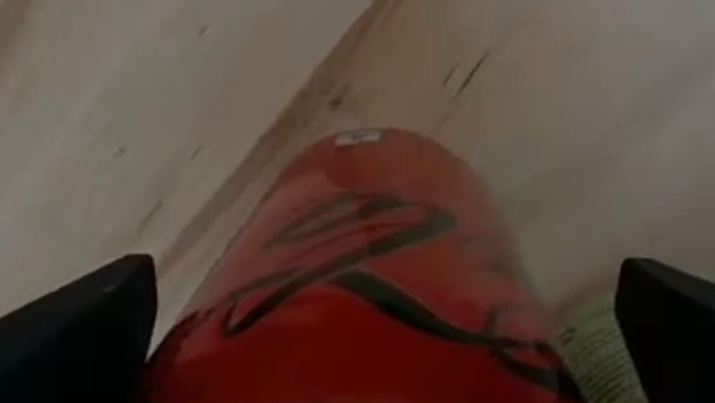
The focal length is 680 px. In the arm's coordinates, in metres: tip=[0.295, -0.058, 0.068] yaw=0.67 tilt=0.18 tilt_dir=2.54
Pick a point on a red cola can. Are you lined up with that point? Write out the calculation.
Red cola can: pixel (370, 271)
Spot straight below the gripper: (393, 291)
Error right in the image ~ -0.003 m
Error up in the image ~ 0.010 m
Image right, in the arm's axes = (cos(yaw), sin(yaw)) = (cos(0.67), sin(0.67)) = (0.784, 0.621)
Image up, in the arm's axes = (-sin(yaw), cos(yaw)) = (-0.621, 0.784)
Move = error right * image right + error up * image up = -0.003 * (0.784, 0.621) + 0.010 * (-0.621, 0.784) = (-0.009, 0.006) m
Target = tip + move = (0.295, -0.058) + (-0.009, 0.006) = (0.286, -0.052) m
Distance to move = sqrt((-0.009)**2 + 0.006**2) = 0.011 m
Lined up (within 0.02 m)? 0.011 < 0.02, so yes
